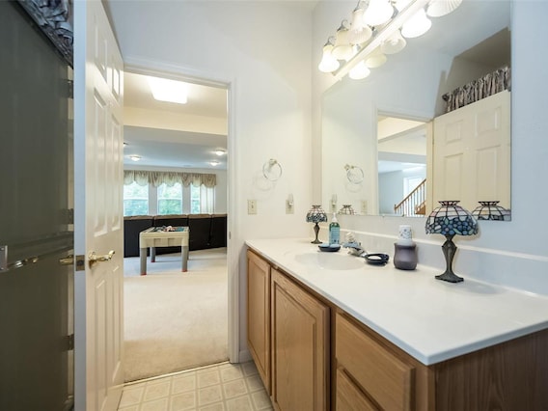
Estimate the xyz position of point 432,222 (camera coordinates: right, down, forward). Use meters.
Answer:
(0.58, 0.06, 0.86)

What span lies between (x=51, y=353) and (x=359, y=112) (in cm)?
210

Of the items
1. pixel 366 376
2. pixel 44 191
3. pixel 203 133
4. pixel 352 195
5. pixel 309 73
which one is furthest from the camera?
pixel 203 133

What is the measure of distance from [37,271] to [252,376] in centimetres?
133

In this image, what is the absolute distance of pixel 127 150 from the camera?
19.1ft

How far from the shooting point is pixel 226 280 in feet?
12.2

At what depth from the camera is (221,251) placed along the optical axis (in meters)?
6.12

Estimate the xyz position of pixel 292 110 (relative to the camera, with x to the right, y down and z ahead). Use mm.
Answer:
(156, -755, 1946)

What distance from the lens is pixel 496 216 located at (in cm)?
81

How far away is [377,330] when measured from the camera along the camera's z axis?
0.53 meters

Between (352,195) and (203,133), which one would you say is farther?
(203,133)

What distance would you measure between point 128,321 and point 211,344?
0.96m

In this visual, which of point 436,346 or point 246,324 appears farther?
point 246,324

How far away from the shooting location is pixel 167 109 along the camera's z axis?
3539 mm

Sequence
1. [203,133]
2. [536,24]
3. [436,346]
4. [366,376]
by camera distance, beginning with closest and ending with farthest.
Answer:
[436,346] < [366,376] < [536,24] < [203,133]

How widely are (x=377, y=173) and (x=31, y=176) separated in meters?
1.67

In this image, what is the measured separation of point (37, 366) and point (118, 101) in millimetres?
1359

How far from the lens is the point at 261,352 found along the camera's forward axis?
1415 mm

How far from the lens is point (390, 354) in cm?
52

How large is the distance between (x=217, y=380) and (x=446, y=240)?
1588 millimetres

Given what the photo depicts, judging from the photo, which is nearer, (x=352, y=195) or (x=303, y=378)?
(x=303, y=378)

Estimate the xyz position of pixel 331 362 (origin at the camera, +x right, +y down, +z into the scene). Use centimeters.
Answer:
(18, 49, 77)

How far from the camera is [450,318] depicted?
0.55m
